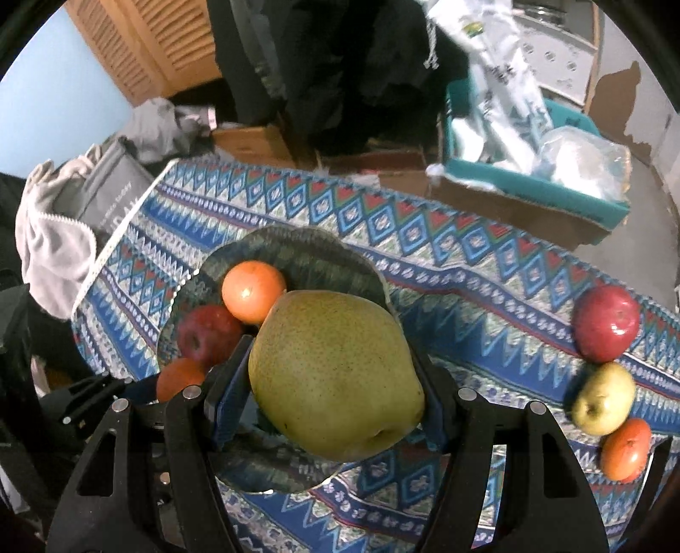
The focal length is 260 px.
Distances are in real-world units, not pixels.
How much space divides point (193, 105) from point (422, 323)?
1.023 metres

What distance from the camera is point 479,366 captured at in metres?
0.174

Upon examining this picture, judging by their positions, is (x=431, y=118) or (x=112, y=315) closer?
(x=112, y=315)

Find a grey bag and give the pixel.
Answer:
[106,187]

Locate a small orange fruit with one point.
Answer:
[626, 449]

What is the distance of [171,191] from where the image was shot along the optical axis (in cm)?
40.9

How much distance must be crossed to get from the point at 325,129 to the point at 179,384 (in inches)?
18.86

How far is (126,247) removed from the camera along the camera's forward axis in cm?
37.0

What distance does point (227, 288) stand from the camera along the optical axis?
235mm

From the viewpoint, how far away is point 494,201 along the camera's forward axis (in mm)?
331

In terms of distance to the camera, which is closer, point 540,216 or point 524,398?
point 524,398

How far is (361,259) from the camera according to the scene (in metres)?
0.211

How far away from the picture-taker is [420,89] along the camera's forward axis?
36.1cm

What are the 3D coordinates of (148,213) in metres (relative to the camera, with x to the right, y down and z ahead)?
(-0.329, -0.113, 0.389)

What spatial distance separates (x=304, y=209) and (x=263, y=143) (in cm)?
58.0

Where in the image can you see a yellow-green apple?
[604, 398]

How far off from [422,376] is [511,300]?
165 millimetres

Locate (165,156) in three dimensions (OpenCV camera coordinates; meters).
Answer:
(-0.511, -0.372, 0.644)

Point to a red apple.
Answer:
[607, 322]

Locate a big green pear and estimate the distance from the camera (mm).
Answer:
(336, 379), 74 mm

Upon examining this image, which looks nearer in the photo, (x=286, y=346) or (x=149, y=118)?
(x=286, y=346)

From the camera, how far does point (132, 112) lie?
1.866 feet
